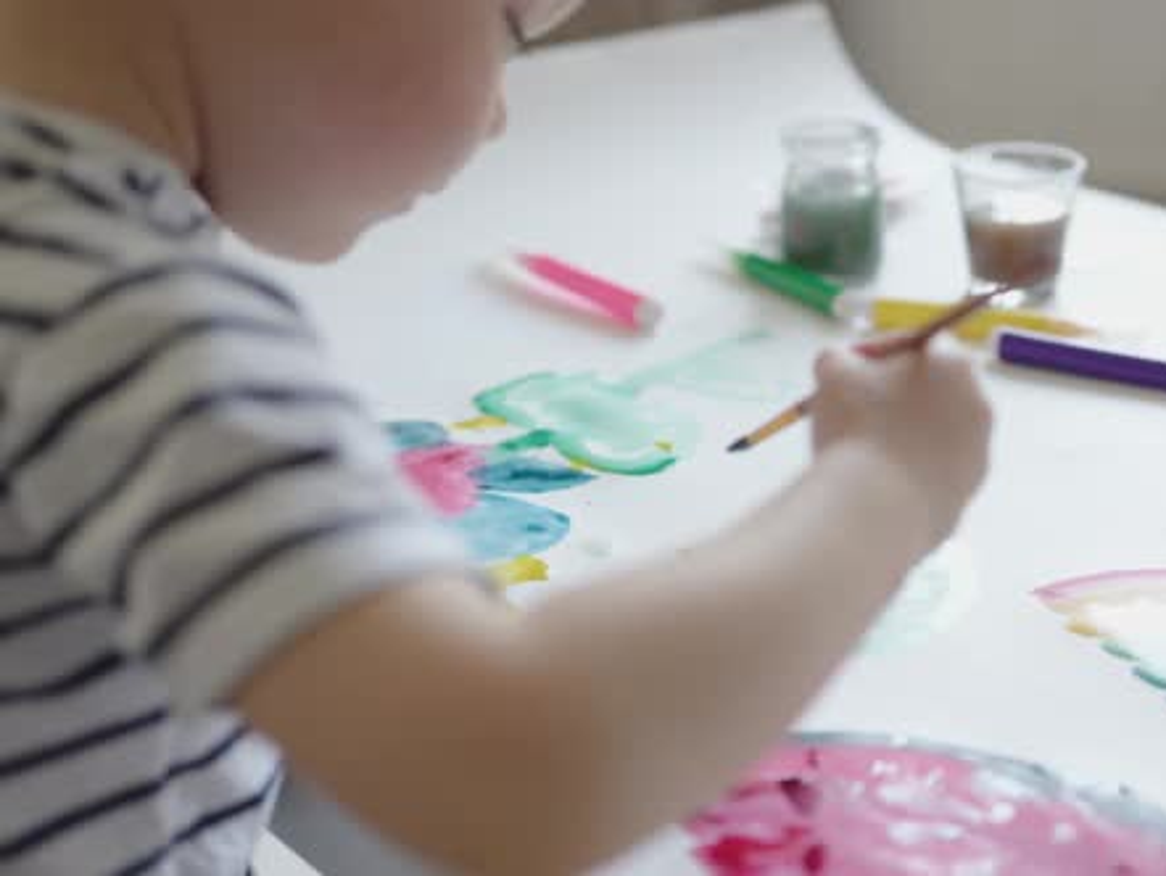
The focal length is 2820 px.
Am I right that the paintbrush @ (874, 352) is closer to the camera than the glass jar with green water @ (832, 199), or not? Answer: yes
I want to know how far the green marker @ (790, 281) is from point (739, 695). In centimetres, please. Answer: My estimate is 64.3 cm.
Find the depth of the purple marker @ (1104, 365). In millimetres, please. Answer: 1513 mm, roughly.
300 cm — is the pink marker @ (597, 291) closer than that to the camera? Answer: yes
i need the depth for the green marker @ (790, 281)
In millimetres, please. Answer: Estimated at 1637 mm.
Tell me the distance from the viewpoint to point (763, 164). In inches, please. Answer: The camera is 72.1 in from point (763, 164).
